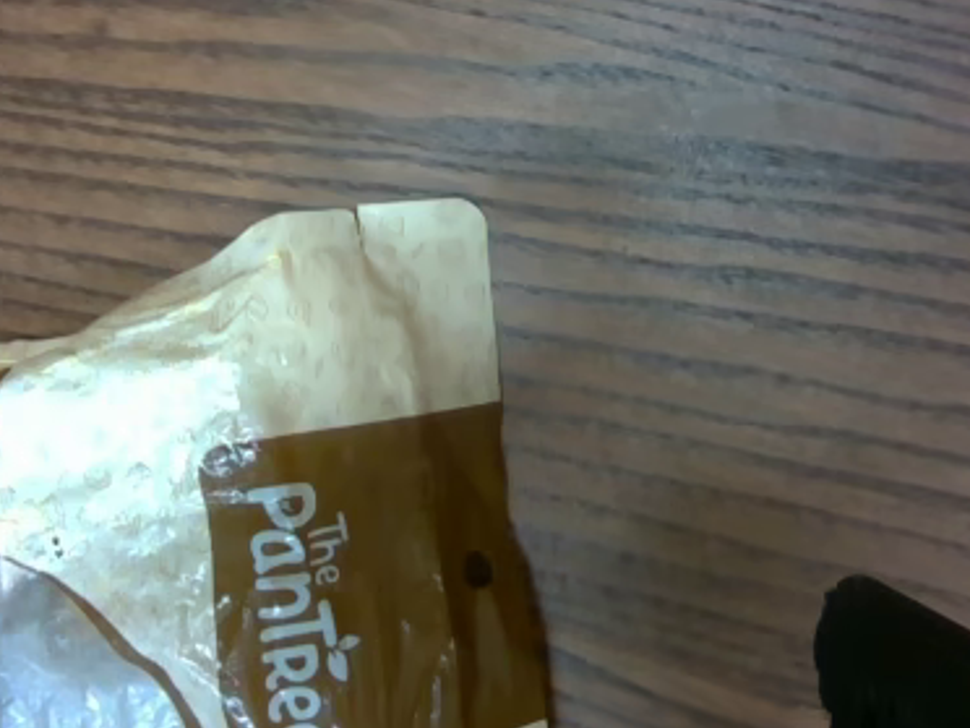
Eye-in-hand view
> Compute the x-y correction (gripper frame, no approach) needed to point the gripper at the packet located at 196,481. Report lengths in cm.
You'd move 4.1 cm to the left and 2.5 cm down.
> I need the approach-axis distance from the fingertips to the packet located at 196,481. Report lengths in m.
About 0.059 m.
